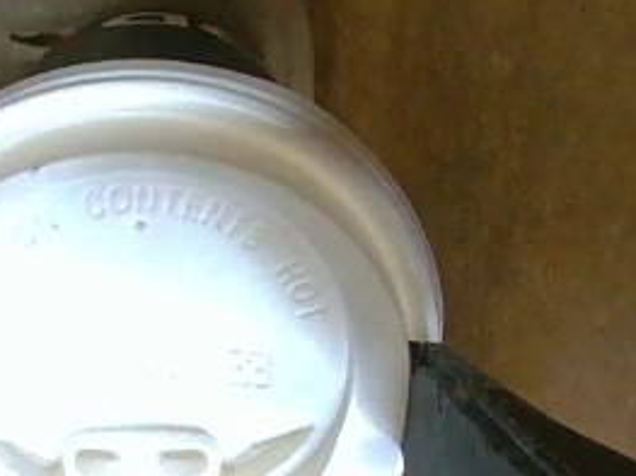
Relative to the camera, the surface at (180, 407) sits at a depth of 5.8in.
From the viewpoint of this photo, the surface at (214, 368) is 5.7in away.
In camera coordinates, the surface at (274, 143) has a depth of 5.2in.
